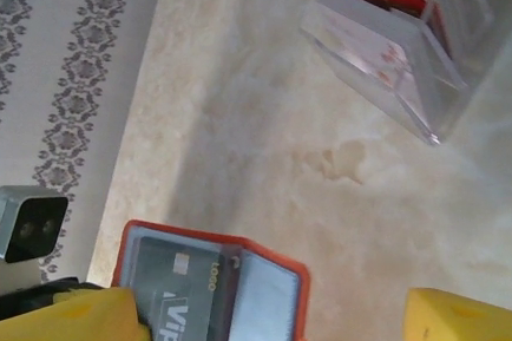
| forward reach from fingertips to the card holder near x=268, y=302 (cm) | 9.2 |
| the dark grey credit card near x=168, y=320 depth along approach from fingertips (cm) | 11.8 |
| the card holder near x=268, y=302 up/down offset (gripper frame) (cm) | down 9.1 |
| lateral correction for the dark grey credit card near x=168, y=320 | left |
